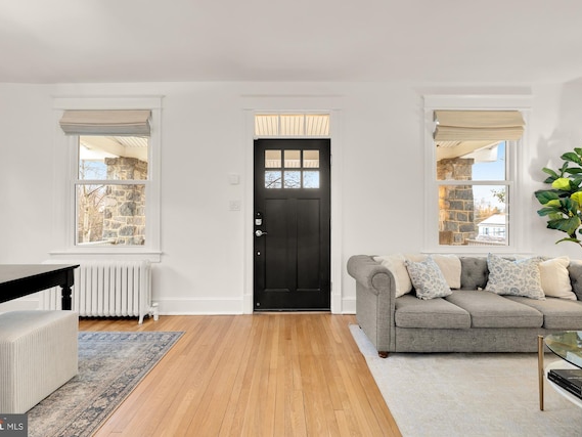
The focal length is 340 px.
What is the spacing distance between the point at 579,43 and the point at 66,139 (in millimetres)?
5238

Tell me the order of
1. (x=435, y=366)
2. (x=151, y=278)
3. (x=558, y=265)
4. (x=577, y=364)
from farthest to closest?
(x=151, y=278)
(x=558, y=265)
(x=435, y=366)
(x=577, y=364)

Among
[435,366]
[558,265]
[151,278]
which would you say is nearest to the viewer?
[435,366]

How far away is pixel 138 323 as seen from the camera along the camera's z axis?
3523 millimetres

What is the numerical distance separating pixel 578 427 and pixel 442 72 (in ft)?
10.6

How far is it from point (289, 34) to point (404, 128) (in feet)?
5.71

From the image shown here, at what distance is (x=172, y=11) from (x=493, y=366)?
11.8 feet

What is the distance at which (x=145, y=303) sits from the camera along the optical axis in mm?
3588

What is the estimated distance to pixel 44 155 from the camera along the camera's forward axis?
3.82 metres

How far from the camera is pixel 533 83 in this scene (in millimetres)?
3924

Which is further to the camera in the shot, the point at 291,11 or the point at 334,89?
the point at 334,89

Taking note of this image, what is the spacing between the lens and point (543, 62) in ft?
11.3

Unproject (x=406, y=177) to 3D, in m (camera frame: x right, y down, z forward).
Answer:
(1.32, -0.47, 3.90)

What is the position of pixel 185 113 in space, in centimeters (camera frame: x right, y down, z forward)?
(-121, -120, 386)

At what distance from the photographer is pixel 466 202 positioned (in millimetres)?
3979

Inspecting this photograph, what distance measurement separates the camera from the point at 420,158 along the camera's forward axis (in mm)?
3910

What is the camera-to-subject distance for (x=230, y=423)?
1.81 meters

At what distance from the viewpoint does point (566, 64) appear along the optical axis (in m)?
3.50

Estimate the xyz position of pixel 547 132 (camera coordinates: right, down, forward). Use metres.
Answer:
(2.93, -0.98, 3.93)

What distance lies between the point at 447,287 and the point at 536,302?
68 cm

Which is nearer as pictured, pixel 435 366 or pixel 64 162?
pixel 435 366

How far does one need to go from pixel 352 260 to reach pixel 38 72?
151 inches
